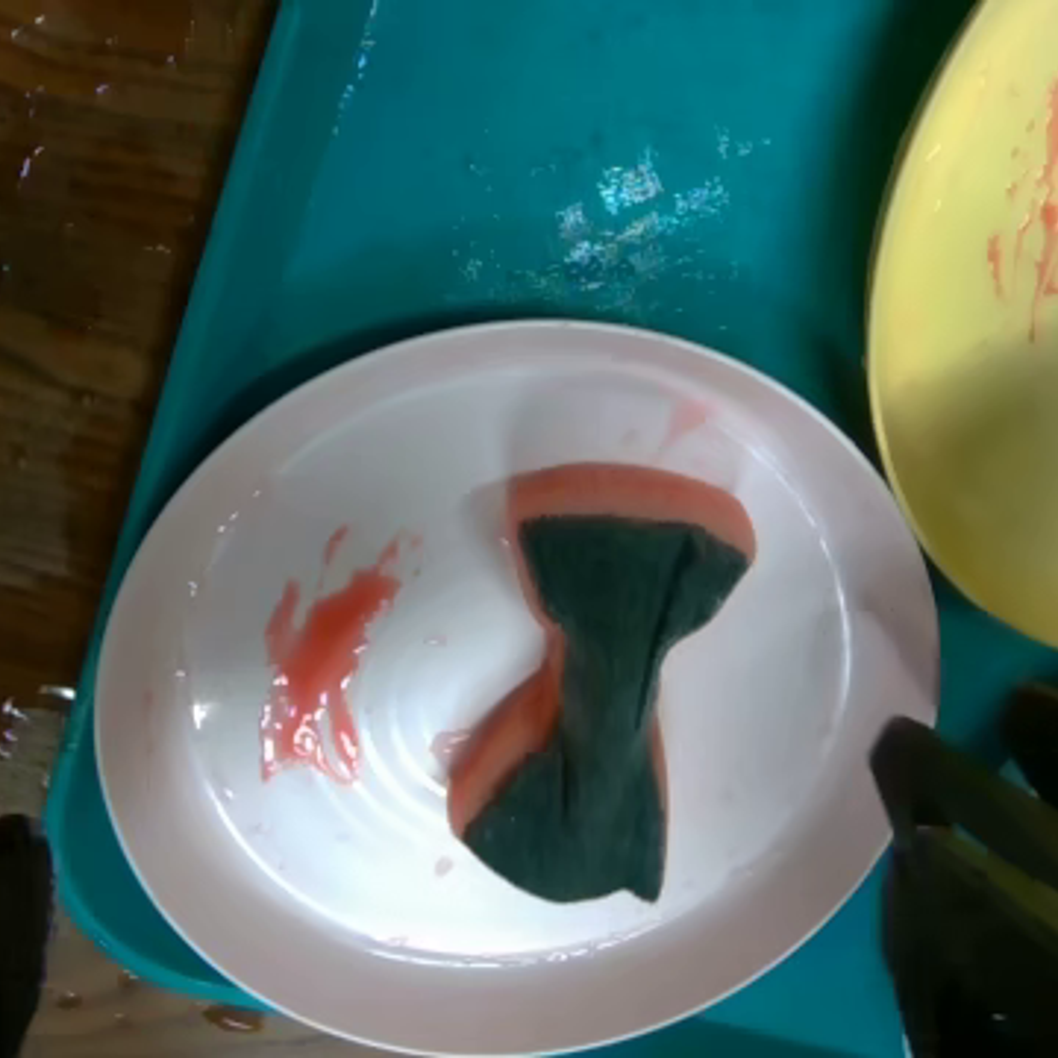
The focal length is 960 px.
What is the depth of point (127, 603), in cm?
19.3
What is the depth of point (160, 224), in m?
0.188
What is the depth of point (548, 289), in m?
0.197
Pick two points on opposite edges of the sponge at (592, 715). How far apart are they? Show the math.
Actual size ≈ 9.6 cm
Opposite edges: (554, 900), (643, 469)
Apparent size = √((643 − 554)² + (900 − 469)²) = 440 px
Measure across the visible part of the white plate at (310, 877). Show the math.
Actual size ≈ 18.6 cm
Opposite edges: (98, 689), (933, 689)
Apparent size = 933 − 98 = 835 px
